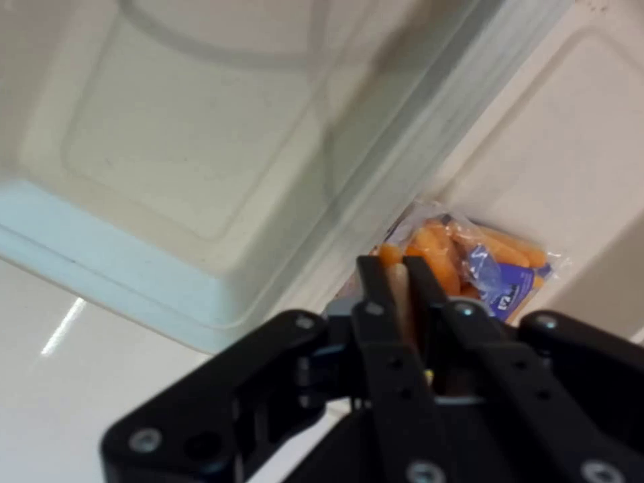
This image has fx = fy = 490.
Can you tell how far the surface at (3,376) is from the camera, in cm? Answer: 25.7cm.
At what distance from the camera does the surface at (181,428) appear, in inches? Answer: Approximately 3.4in.
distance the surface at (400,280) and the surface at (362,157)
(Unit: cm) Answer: Looks like 5.1cm.
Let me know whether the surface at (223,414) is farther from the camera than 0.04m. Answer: Yep.
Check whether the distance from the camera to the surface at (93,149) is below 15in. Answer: Yep.
